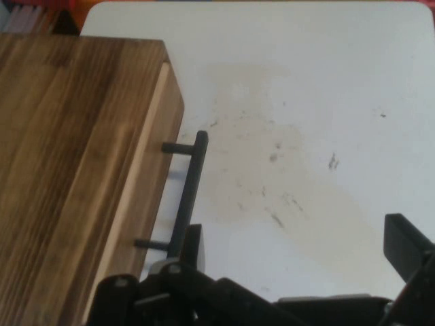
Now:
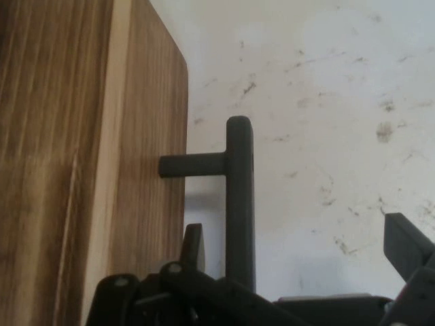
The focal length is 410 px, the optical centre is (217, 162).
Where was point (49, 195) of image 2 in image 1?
[123, 137]
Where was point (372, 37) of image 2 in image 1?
[279, 112]
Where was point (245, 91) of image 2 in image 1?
[211, 125]
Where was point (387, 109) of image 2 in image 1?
[277, 147]
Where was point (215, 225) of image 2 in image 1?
[181, 186]
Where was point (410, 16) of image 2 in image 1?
[299, 106]
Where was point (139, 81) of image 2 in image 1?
[163, 105]
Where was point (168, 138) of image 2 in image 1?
[168, 135]
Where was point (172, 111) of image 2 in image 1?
[172, 124]
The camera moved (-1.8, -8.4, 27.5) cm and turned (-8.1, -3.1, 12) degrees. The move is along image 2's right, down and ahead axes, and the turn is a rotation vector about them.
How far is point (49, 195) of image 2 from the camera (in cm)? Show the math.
In image 1: (123, 137)
Lens distortion: small
Corrected for the turn = (123, 137) rotated by (8.1, 3.1, -12) degrees = (135, 97)
Parallax in y = 97 - 195 = -98 px
Pixels from centre = 97 - 162 = -65 px
Depth = (focal length * move down - pixels from centre * move ahead) / parallax = (410 * (-8.4) - (-65) * 27.5) / (-98) = (-3444 - (-1787.5)) / (-98) = -1656.5 / (-98) = 16.9 cm
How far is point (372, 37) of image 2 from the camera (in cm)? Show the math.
In image 1: (279, 112)
Lens distortion: small
Corrected for the turn = (279, 112) rotated by (8.1, 3.1, -12) degrees = (286, 37)
Parallax in x = 286 - 372 = -86 px
Pixels from centre = 286 - 217 = 69 px
Depth = (focal length * move right - pixels from centre * move ahead) / parallax = (410 * (-1.8) - 69 * 27.5) / (-86) = (-738 - 1897.5) / (-86) = -2635.5 / (-86) = 30.6 cm
